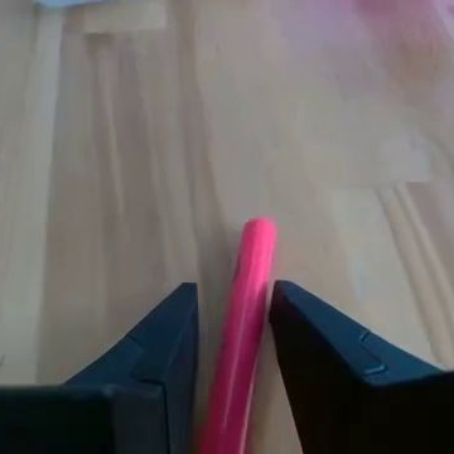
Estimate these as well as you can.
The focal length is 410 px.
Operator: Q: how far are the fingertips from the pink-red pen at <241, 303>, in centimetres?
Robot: 0.5 centimetres
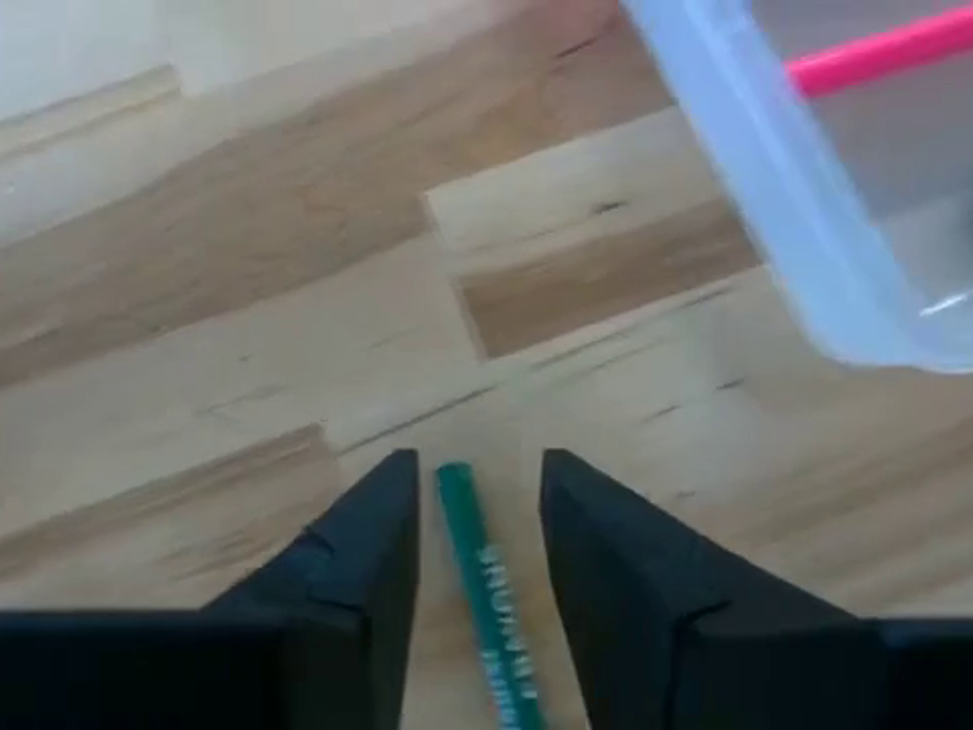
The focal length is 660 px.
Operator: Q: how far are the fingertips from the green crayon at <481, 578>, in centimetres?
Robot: 4.8 centimetres
